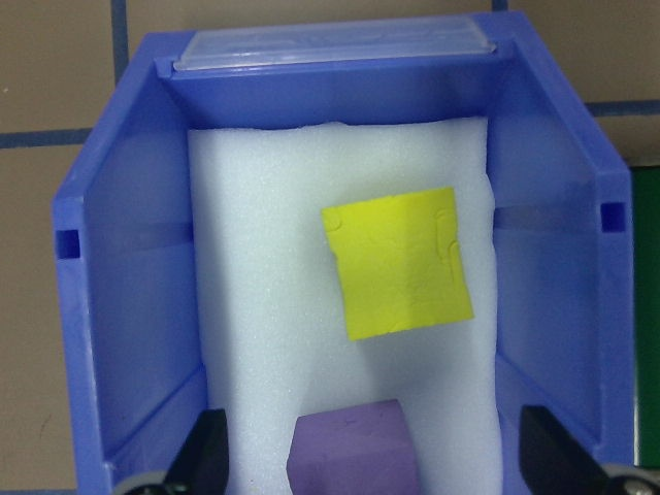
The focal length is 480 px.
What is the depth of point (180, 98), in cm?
25.2
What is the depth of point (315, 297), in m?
0.277
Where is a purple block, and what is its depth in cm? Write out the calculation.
Pixel: (357, 448)
Edges: (291, 448), (413, 448)
Span in pixels = 413 - 291 = 122 px
Actual span ≈ 6.1 cm
Distance from the camera = focal length · actual span / span in pixels = 480 · 6.1 / 122 = 24.0 cm
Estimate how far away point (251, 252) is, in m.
0.277
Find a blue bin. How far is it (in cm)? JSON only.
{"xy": [113, 309], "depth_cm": 18.9}
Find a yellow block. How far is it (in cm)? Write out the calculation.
Pixel: (398, 263)
Edges: (386, 196), (411, 328)
Span in pixels = √((411 - 386)² + (328 - 196)²) = 134 px
Actual span ≈ 6.1 cm
Distance from the camera = focal length · actual span / span in pixels = 480 · 6.1 / 134 = 21.9 cm
